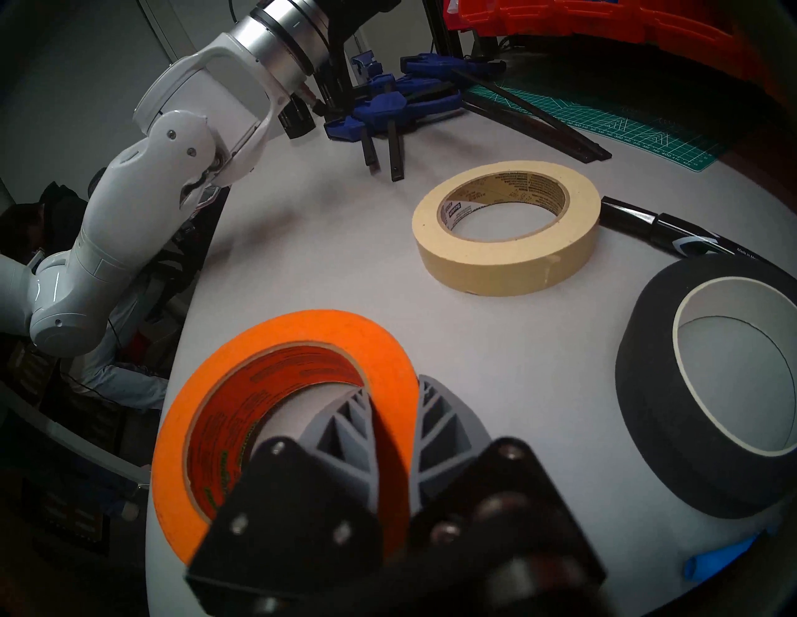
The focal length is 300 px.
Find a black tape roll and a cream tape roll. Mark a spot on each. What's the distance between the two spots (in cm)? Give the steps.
Black tape roll: pixel (672, 430), depth ≈ 7.9 cm
Cream tape roll: pixel (509, 267), depth ≈ 15.2 cm
Gap across the image ≈ 6.6 cm
Depth gap = 15.2 − 7.9 = 7.3 cm
Distance = √(gap across the image² + depth gap²) = √(6.6² + 7.3²) = 9.8 cm
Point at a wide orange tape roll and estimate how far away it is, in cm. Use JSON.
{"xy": [280, 331], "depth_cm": 14.8}
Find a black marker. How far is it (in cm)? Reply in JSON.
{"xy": [672, 233], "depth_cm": 13.9}
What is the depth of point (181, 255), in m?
1.552
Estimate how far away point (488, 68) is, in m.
0.447
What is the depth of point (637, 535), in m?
0.080
